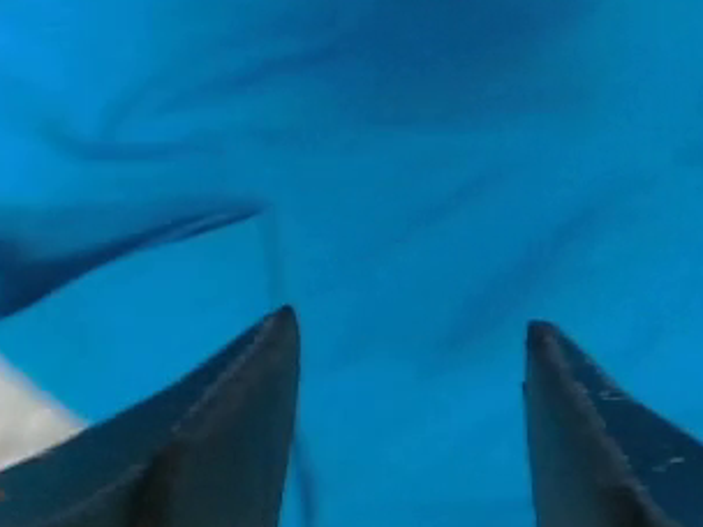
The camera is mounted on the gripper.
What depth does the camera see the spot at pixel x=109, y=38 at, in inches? About 7.4 in.
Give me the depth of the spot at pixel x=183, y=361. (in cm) About 22.9 cm.
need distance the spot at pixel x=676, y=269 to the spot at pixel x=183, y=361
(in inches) About 5.2 in.
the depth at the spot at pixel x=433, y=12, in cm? About 19.8 cm.
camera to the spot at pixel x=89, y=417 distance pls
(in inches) About 8.8 in.
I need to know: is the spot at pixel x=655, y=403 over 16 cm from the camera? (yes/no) Yes.
